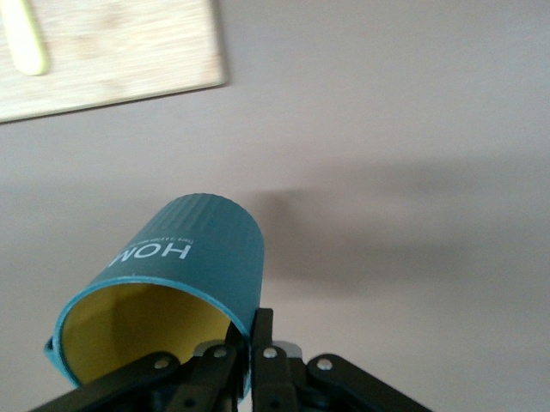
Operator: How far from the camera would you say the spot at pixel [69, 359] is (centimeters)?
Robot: approx. 13.6 centimeters
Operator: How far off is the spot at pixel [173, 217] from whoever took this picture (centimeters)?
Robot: approx. 15.9 centimeters
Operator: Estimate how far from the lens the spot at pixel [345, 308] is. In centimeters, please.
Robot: approx. 33.3 centimeters
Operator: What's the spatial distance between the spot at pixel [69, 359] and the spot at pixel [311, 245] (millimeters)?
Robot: approx. 221 millimeters
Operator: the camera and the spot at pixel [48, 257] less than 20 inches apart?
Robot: yes
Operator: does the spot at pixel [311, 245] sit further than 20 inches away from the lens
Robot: no
